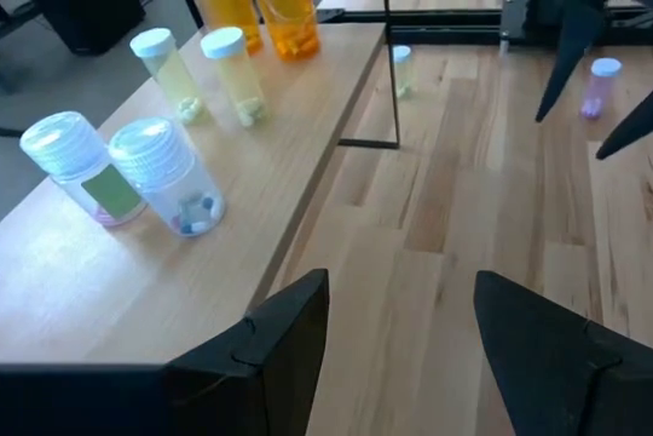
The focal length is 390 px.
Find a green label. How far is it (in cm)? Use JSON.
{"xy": [107, 187], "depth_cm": 21.5}
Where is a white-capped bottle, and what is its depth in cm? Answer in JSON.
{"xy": [157, 161], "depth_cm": 18.8}
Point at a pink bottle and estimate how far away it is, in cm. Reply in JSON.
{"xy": [606, 67], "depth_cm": 40.8}
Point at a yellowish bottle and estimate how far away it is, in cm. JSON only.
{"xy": [221, 42], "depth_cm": 23.6}
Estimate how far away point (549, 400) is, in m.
0.071
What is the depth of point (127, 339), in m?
0.187
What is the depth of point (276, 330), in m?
0.069
